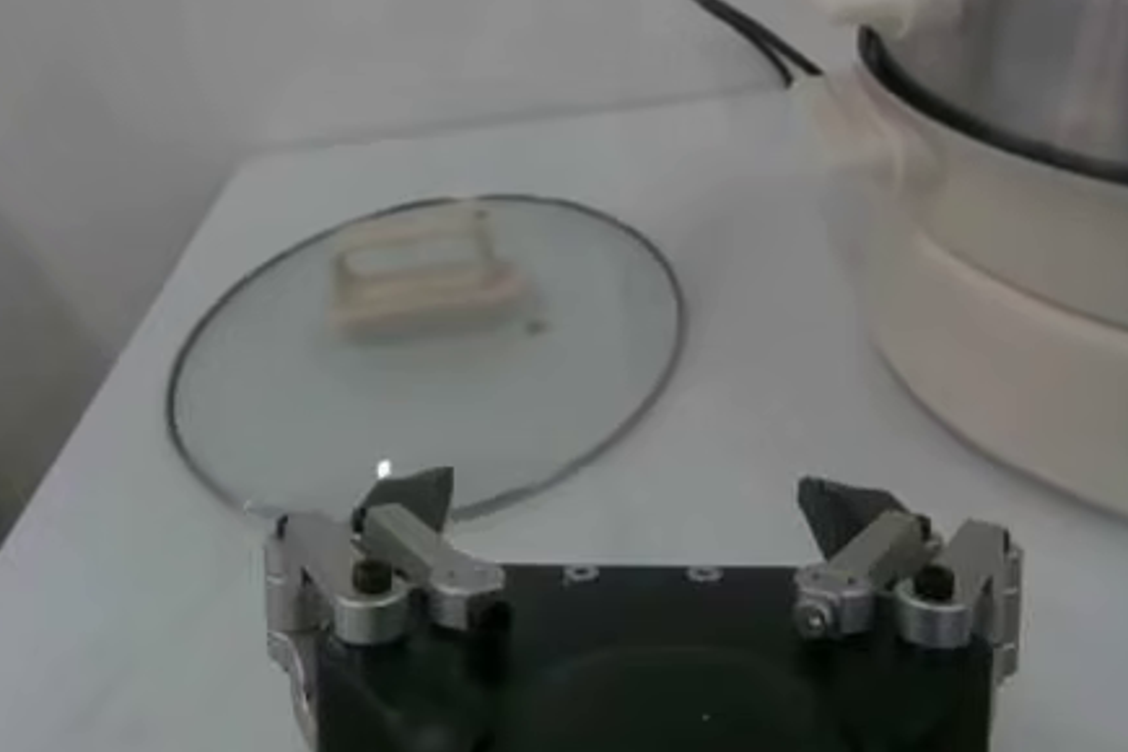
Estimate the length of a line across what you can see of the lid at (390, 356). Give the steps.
Physical size ≈ 27.1 cm
Opposite edges: (180, 356), (678, 356)
Size in pixels = 678 - 180 = 498 px
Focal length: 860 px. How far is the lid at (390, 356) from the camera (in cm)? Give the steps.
Distance from the camera = focal length × physical size / size in pixels = 860 × 27.1 / 498 = 46.8 cm
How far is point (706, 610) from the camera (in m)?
0.153
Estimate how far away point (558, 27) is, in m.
0.629
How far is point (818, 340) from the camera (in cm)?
41.7
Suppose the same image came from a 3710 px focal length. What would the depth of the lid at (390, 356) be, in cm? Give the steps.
Distance from the camera = focal length × physical size / size in pixels = 3710 × 27.1 / 498 = 201.9 cm
